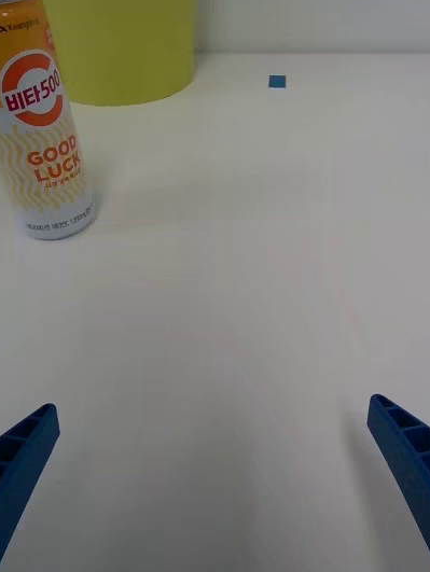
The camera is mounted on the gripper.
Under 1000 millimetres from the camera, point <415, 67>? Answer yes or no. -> yes
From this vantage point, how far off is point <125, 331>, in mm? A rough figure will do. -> about 217 millimetres
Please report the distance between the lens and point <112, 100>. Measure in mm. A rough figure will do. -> about 432 millimetres
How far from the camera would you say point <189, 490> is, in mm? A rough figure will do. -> about 160 millimetres
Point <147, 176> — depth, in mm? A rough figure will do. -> about 331 millimetres
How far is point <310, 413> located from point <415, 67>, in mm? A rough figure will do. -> about 490 millimetres
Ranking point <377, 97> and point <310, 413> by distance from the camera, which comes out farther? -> point <377, 97>
